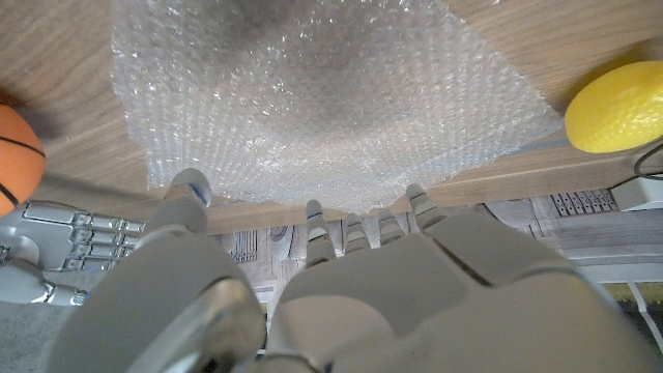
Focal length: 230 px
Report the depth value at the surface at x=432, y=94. 21.3 centimeters
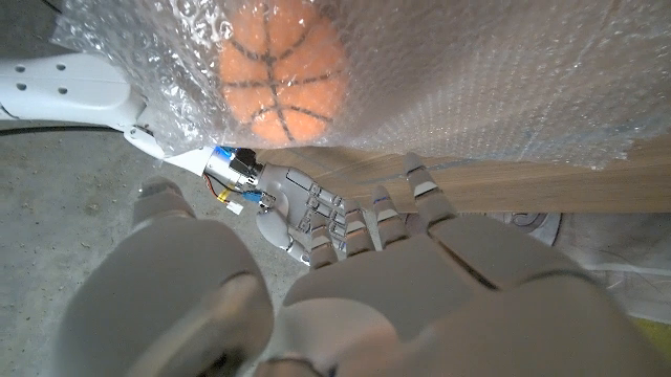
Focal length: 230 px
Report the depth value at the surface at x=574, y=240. 44.9 centimeters
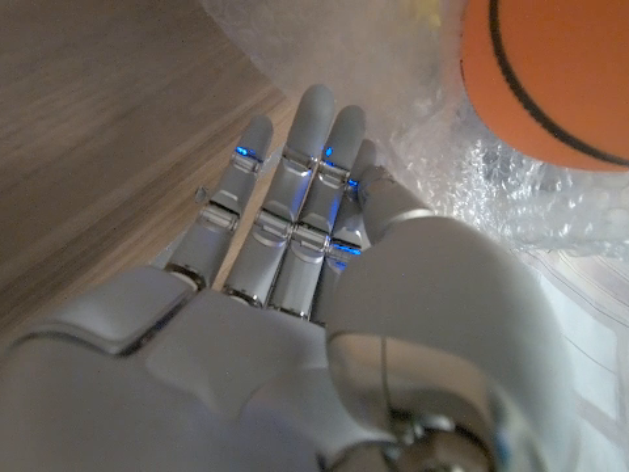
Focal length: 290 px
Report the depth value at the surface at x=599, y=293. 56.3 centimeters
